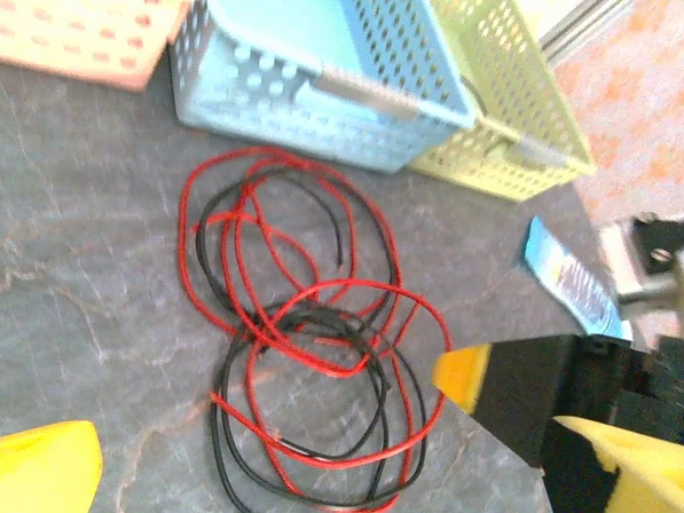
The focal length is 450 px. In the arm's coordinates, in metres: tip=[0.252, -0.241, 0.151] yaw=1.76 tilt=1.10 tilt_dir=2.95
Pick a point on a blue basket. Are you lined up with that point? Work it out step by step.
Blue basket: pixel (295, 109)
Spot straight below the gripper: (135, 490)
Offset right in the picture ≈ 0.045 m
Offset up in the picture ≈ 0.218 m
Picture right, in the arm's axes = (cos(yaw), sin(yaw)) = (cos(1.76), sin(1.76)) = (-0.188, 0.982)
Picture up, in the arm's axes = (-sin(yaw), cos(yaw)) = (-0.982, -0.188)
Move = offset right × picture right + offset up × picture up = 0.045 × (-0.188, 0.982) + 0.218 × (-0.982, -0.188) = (-0.223, 0.003) m
Goal = tip + move = (0.252, -0.241) + (-0.223, 0.003) = (0.029, -0.238) m
Distance to move = √((-0.223)² + 0.003²) = 0.223 m
Lined up (within 0.02 m)? 0.223 ≥ 0.02, so no
